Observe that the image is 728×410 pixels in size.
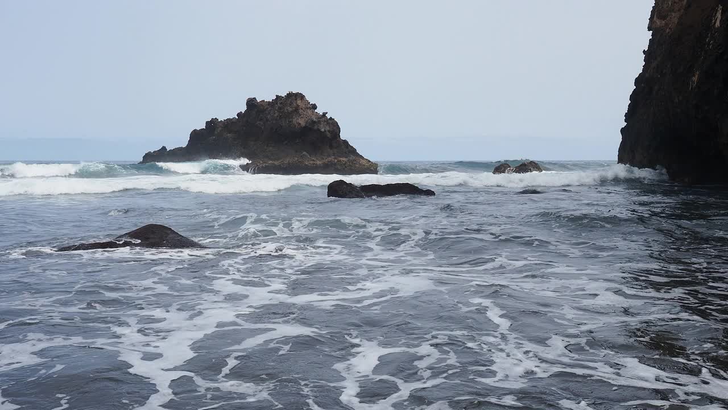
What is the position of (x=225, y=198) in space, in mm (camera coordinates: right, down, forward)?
(-4453, -210, 18906)

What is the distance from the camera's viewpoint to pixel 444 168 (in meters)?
53.0

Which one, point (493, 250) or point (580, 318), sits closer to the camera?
point (580, 318)

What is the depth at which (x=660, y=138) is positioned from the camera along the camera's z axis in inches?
969

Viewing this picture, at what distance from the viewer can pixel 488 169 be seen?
5294 cm

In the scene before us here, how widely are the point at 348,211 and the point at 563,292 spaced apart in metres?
8.59

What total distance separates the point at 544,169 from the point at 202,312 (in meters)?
44.3

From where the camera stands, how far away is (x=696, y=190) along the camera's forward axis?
19016 millimetres

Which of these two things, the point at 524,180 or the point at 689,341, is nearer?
the point at 689,341

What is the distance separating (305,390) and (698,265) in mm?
5665

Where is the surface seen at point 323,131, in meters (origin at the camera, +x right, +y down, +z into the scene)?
(-3.02, -5.50, 44.22)

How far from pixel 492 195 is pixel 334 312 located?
15551 mm

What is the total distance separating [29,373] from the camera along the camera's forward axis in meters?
3.55

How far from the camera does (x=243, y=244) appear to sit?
9164 mm

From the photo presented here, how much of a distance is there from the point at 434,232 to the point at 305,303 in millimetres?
5121

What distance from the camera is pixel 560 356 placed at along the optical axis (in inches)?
151

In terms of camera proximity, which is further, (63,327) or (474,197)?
(474,197)

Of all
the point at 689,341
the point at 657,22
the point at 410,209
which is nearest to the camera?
the point at 689,341

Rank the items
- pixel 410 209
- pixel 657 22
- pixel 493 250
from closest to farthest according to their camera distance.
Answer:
pixel 493 250
pixel 410 209
pixel 657 22

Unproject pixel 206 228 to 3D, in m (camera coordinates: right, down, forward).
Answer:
(-3.02, 0.44, 11.25)

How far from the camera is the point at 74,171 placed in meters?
35.8

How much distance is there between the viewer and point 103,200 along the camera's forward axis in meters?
18.2

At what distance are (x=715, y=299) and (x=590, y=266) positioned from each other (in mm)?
1881
